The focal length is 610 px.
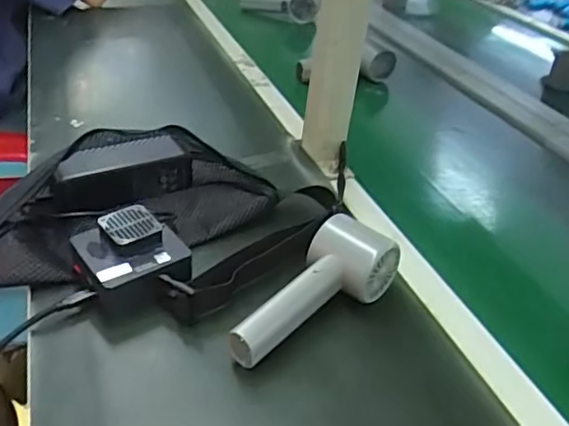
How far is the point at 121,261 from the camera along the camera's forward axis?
1.554ft

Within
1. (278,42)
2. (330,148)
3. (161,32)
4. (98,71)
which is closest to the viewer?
(330,148)

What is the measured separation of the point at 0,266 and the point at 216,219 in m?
0.190

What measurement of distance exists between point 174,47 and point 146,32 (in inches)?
3.57

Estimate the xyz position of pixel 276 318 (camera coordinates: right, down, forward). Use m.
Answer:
(-0.006, 0.075, 0.430)

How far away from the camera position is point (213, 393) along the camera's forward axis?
0.423 meters

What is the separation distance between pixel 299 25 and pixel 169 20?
25.7 cm

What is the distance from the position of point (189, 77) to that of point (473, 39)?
84.6cm

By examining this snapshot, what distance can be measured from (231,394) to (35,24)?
0.945m

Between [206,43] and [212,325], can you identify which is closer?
[212,325]

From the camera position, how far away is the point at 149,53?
38.92 inches

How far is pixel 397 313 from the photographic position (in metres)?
0.491

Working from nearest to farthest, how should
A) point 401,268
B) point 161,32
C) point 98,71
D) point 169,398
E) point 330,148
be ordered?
point 169,398 → point 401,268 → point 330,148 → point 98,71 → point 161,32

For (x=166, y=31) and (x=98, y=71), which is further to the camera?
(x=166, y=31)

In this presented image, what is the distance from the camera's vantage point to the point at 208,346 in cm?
45.7

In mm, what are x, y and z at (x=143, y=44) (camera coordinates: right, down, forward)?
(-240, -287, 1024)

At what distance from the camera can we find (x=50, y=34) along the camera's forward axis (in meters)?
1.075

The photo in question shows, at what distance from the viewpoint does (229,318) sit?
467 millimetres

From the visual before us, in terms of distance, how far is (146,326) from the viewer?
46.5cm

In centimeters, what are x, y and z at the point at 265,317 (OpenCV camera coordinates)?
(-1.3, 7.4, 42.5)

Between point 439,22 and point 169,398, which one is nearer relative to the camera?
point 169,398

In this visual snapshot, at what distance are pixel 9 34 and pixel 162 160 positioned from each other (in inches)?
29.44

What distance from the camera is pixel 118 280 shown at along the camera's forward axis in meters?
0.463
